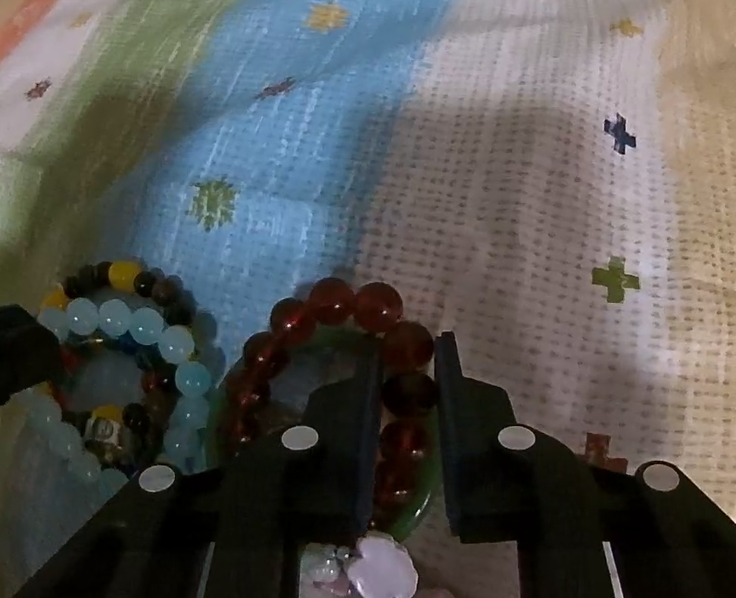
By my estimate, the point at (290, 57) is 0.19 metres from the camera.
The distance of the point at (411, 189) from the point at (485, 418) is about 0.09 metres.
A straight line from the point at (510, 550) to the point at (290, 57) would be 0.21 metres long.
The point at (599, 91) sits 0.15 metres from the camera.
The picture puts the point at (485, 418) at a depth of 0.09 metres.
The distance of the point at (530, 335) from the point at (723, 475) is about 0.08 metres.
